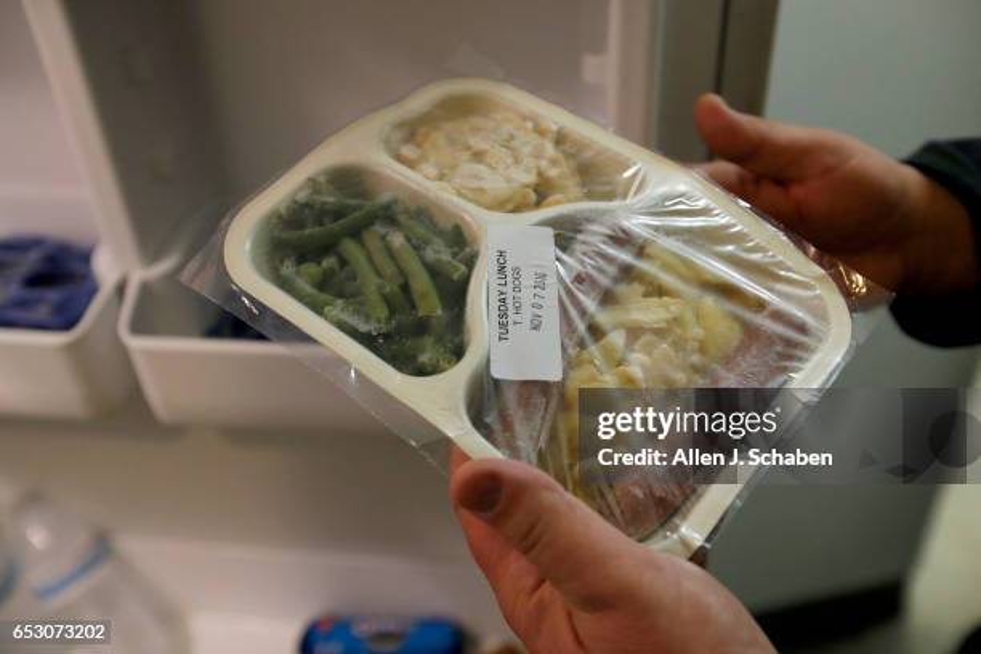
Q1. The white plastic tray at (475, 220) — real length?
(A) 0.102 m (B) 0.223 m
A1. B

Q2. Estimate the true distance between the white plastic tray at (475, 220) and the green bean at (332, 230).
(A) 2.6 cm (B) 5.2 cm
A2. B

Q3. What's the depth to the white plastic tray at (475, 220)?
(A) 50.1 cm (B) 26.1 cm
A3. A

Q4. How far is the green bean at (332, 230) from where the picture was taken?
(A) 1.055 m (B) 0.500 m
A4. B

